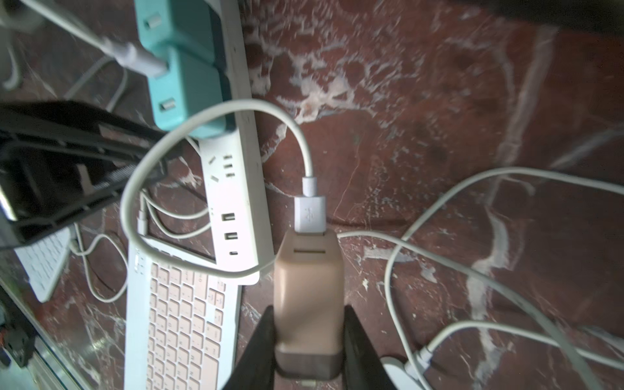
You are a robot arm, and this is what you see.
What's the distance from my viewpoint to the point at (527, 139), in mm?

~125 mm

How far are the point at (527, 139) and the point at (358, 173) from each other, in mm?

~96 mm

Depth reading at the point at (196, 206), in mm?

~215 mm

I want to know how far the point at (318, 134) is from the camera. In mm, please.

~167 mm

